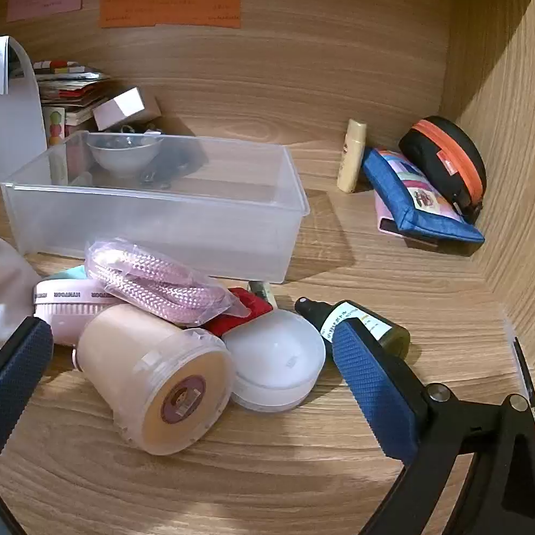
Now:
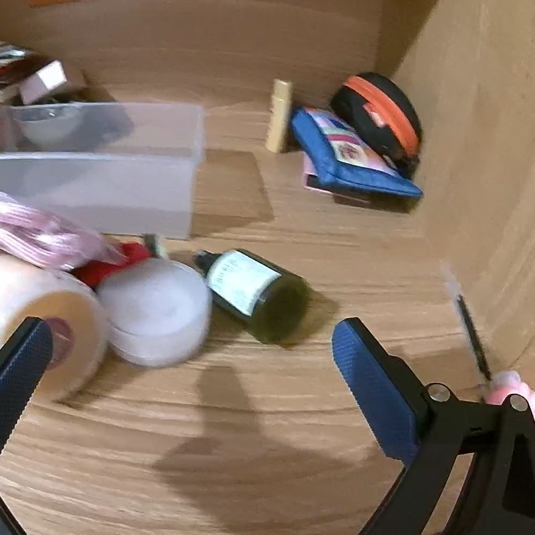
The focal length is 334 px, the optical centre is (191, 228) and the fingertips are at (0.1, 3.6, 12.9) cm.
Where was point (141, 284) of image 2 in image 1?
[262, 336]
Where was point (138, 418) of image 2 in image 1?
[258, 462]
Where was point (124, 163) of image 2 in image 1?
[226, 208]
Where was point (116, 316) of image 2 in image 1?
[240, 366]
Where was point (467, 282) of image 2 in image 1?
[522, 325]
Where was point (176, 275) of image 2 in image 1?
[293, 327]
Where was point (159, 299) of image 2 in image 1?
[279, 350]
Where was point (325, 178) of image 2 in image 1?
[403, 225]
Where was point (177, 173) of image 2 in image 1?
[279, 221]
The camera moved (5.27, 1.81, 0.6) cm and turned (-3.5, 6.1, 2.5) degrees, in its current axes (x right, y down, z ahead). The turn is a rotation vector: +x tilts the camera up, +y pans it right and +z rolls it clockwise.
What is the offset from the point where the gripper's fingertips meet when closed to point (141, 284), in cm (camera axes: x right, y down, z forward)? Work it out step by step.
Match in image 1: (262, 336)
Lens distortion: small
With the camera's turn undone = (262, 336) rotated by (3.5, -6.1, -2.5) degrees = (229, 310)
Shift in x = 229 - 141 = 88 px
Pixels from centre = 229 - 191 = 38 px
Depth = (focal length * move right - pixels from centre * move ahead) / shift = (334 * 5.27 - 38 * 0.6) / 88 = (1760.18 - 22.8) / 88 = 1737.38 / 88 = 19.7 cm
Right of the camera = (x - centre x) * depth / focal length = (141 - 191) * 19.7 / 334 = -2.9 cm
Down from the camera = (y - centre y) * depth / focal length = (284 - 228) * 19.7 / 334 = 3.3 cm
From the fingertips = (right, down, depth) - fingertips = (-2.9, 3.3, 19.7) - (0.1, 3.6, 12.9) = (-3.0, -0.3, 6.8) cm
Between the fingers? no
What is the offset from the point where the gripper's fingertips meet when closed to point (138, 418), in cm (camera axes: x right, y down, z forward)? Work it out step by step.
Match in image 1: (258, 462)
Lens distortion: too large to triangulate
Depth ~ 15.0 cm
Right of the camera ~ -2.7 cm
Down from the camera ~ 9.8 cm
From the fingertips = (right, down, depth) - fingertips = (-2.7, 9.8, 15.0) - (0.1, 3.6, 12.9) = (-2.8, 6.2, 2.1) cm
Between the fingers? no
